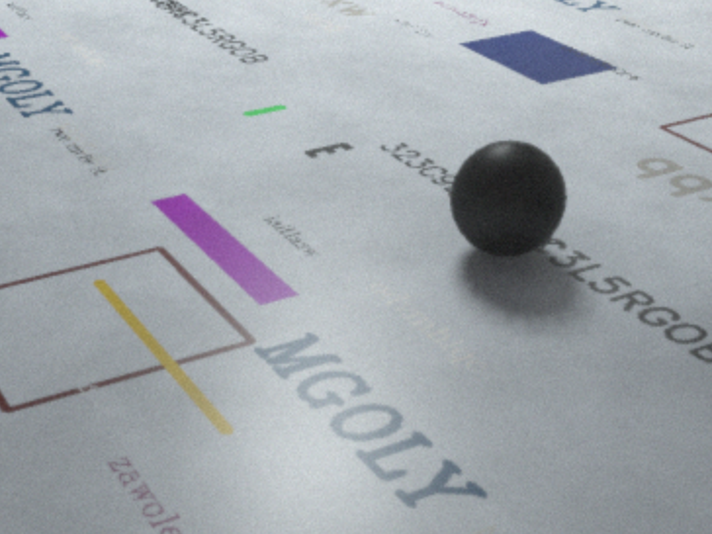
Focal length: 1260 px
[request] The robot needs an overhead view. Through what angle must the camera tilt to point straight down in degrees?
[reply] 62°
